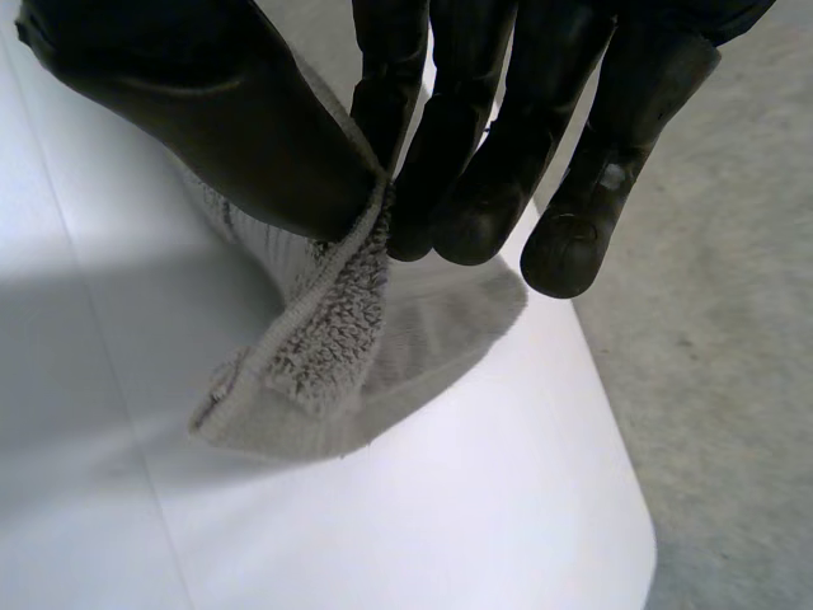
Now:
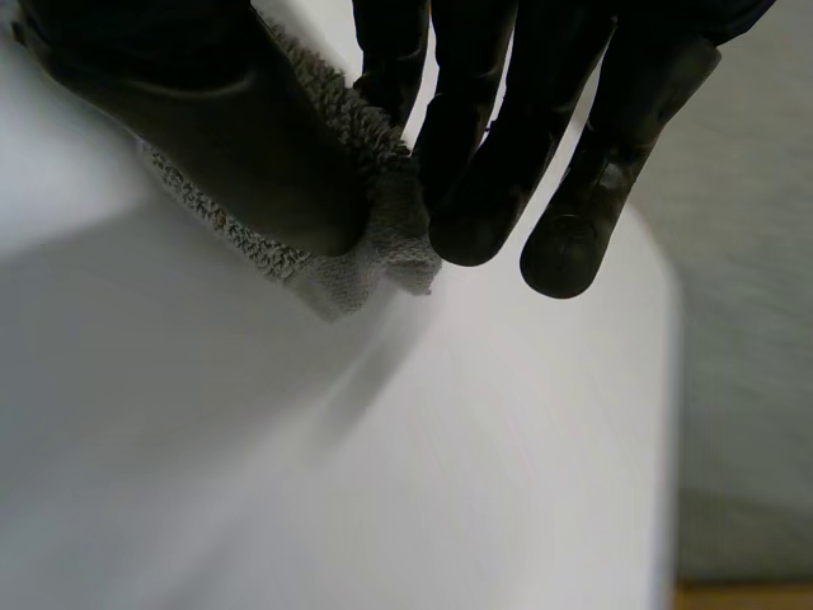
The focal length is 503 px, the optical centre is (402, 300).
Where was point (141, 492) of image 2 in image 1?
out of view
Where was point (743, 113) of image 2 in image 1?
[762, 426]
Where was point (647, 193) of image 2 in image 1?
[653, 460]
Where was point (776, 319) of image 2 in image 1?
out of view
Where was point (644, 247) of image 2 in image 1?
[638, 514]
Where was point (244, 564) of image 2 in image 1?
out of view
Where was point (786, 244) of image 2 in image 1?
[786, 567]
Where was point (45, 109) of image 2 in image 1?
[81, 444]
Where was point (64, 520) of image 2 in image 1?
out of view
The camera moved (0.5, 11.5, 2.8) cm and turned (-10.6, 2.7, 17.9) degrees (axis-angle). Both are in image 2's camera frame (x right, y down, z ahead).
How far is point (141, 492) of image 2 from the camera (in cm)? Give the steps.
Same point in image 1: out of view, so can't triangulate
Depth ≈ 14.7 cm
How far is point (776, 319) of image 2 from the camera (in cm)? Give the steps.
Same point in image 1: out of view, so can't triangulate
Depth ≈ 62.4 cm
